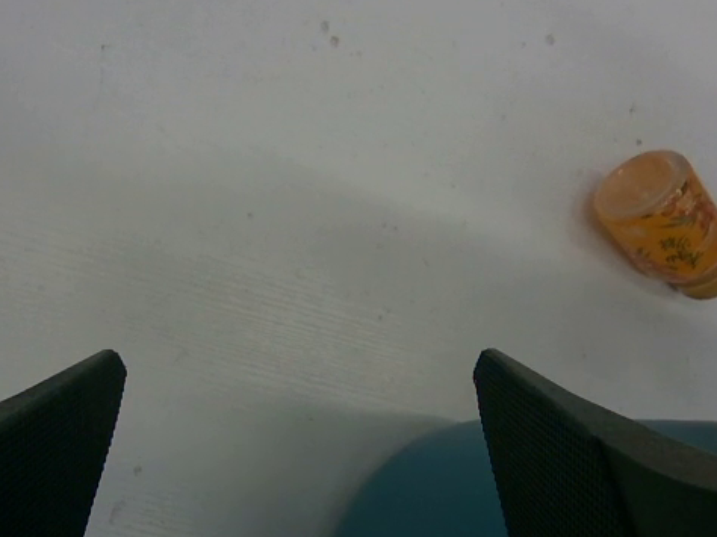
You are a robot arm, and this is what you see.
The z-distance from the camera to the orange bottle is 38 centimeters.
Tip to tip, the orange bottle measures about 12 centimeters.
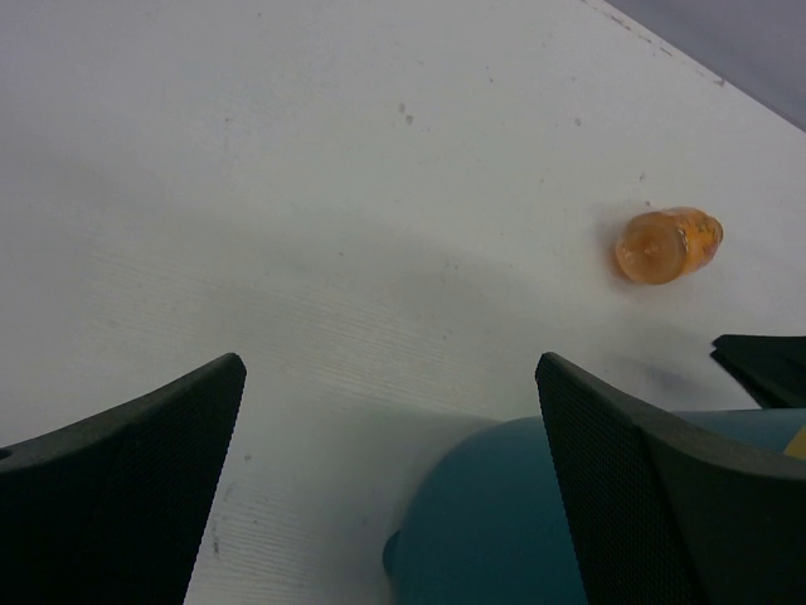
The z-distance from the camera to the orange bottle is 41 centimeters.
